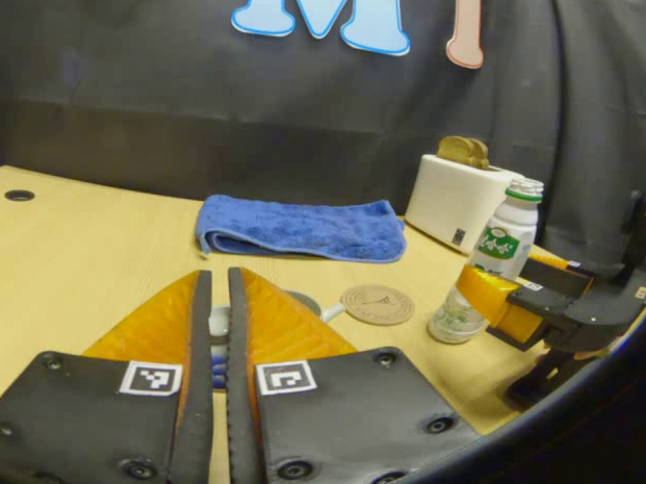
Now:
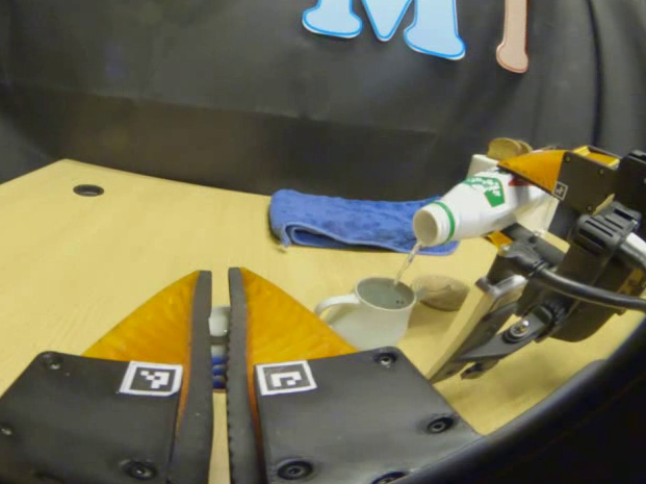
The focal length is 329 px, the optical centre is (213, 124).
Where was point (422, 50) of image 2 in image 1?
[361, 47]
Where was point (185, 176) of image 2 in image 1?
[118, 181]
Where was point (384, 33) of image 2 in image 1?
[319, 31]
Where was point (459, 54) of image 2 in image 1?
[402, 50]
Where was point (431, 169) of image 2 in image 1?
[375, 171]
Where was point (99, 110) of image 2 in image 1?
[33, 116]
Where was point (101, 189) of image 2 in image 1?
[32, 195]
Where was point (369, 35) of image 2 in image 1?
[303, 33]
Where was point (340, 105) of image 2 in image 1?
[273, 106]
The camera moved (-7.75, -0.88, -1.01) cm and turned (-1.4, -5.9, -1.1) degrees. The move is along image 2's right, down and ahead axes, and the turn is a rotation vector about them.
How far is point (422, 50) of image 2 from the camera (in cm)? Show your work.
In image 1: (361, 47)
Lens distortion: too large to triangulate
Estimated depth: about 61.2 cm
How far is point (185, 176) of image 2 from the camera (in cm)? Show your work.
In image 1: (118, 181)
Lens distortion: too large to triangulate
Estimated depth: about 72.5 cm
